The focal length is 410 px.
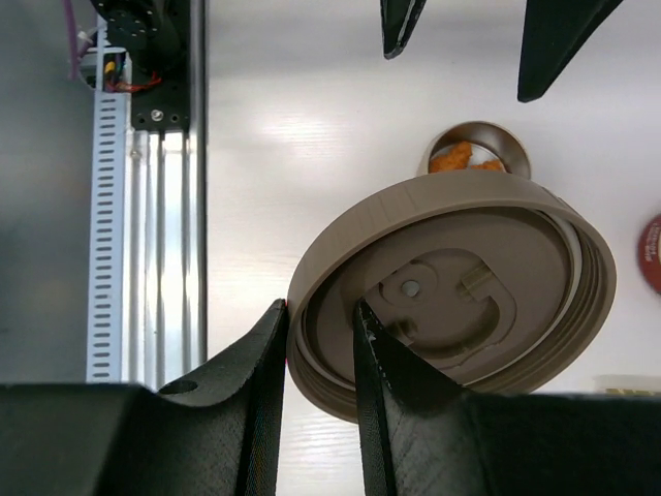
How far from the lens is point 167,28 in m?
0.445

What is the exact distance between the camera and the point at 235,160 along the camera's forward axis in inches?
19.00

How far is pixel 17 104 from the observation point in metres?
0.497

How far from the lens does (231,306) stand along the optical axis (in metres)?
0.458

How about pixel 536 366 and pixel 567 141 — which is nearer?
pixel 536 366

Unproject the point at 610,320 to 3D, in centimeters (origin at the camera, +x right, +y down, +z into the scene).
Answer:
(31.0, 7.7, 44.2)

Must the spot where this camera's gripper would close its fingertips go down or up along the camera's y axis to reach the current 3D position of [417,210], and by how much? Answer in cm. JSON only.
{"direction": "up", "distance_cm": 3.1}

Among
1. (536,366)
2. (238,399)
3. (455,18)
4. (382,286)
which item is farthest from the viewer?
(455,18)

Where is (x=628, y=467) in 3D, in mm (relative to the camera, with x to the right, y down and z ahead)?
(23, 16, 31)

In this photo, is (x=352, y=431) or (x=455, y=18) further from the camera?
(x=455, y=18)

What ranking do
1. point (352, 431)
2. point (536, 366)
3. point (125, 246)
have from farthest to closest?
point (125, 246), point (352, 431), point (536, 366)

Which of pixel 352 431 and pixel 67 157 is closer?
pixel 352 431

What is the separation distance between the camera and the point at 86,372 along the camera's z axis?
1.474 feet

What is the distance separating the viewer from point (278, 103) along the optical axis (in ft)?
1.611

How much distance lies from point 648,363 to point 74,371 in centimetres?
63.3

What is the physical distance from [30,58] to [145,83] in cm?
16.1

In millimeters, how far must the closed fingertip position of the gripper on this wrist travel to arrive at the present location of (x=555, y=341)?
96

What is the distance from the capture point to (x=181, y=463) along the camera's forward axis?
0.044m

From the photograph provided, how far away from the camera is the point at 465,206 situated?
10.8 centimetres

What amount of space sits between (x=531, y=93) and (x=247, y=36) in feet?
1.317

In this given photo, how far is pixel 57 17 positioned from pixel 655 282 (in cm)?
78.1

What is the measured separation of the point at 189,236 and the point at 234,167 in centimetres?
9.6

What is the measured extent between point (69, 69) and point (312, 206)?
0.355 metres

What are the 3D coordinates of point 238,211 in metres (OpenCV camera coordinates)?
(-0.108, -0.047, 0.474)

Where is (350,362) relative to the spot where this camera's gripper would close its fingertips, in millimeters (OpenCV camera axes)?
(12, 25, 15)

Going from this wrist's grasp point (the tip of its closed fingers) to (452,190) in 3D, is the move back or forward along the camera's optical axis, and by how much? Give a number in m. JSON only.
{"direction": "back", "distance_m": 0.037}

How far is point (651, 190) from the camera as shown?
0.461 meters
